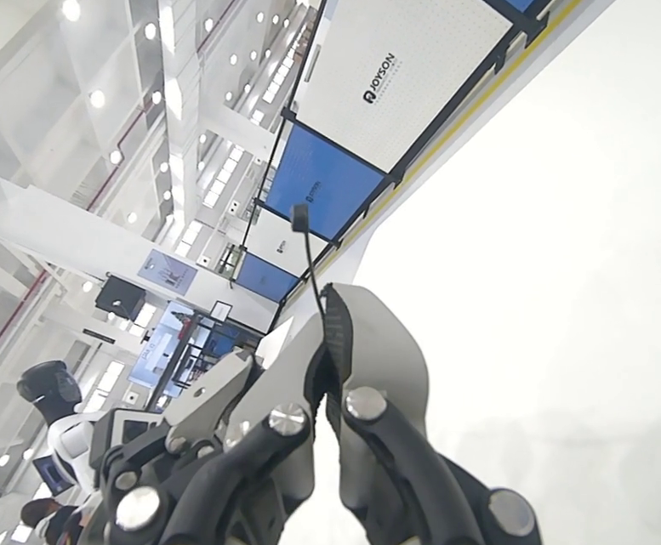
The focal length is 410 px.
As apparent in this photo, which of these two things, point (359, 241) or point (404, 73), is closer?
point (404, 73)

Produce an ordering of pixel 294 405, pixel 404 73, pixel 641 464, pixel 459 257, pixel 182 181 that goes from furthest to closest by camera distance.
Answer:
pixel 182 181, pixel 404 73, pixel 459 257, pixel 641 464, pixel 294 405

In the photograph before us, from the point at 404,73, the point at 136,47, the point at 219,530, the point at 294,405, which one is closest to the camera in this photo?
the point at 219,530

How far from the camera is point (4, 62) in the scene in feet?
13.12

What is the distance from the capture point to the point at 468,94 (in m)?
2.55

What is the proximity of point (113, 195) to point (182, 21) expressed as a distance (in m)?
2.58

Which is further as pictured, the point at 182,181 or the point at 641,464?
the point at 182,181

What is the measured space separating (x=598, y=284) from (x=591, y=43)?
25.2cm

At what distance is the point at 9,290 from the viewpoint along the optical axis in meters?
5.25

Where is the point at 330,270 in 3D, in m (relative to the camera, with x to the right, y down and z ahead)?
(0.039, 0.008, 4.002)

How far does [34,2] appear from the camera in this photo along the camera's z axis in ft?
13.47

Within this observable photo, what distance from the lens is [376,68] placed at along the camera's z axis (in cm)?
259.3

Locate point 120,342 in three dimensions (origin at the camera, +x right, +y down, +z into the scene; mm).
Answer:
(-3156, 1086, 5745)

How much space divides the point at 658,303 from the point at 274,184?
150.10 inches

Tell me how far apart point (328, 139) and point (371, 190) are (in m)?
0.56

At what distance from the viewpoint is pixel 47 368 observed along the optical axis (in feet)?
5.11

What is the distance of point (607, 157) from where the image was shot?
0.26 m

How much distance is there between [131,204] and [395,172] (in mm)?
4836

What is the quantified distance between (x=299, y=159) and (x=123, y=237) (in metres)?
2.28

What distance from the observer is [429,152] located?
9.221 ft

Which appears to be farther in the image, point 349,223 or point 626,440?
point 349,223

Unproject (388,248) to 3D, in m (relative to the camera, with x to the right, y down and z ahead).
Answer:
(0.096, -0.033, 0.611)

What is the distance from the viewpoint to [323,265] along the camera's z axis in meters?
4.38
